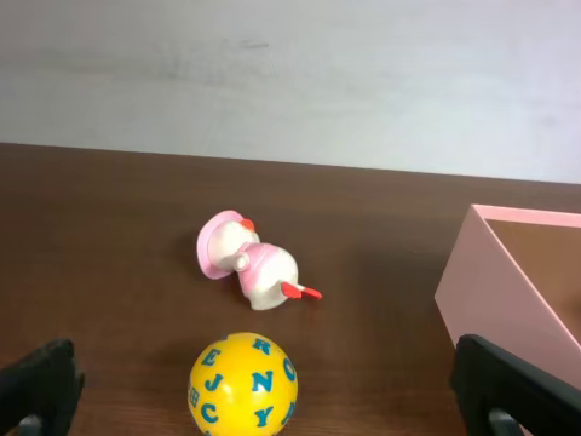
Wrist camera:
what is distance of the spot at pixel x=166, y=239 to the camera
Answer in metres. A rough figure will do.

The depth is 0.42 m.

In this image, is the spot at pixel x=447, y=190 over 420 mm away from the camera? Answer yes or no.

yes

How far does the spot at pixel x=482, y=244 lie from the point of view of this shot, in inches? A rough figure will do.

It's 12 in away.

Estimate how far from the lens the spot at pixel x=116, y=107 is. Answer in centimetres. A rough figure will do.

It's about 57 cm away.

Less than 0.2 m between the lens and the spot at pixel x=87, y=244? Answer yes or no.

no

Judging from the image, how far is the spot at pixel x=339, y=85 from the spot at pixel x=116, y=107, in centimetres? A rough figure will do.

It's about 33 cm.

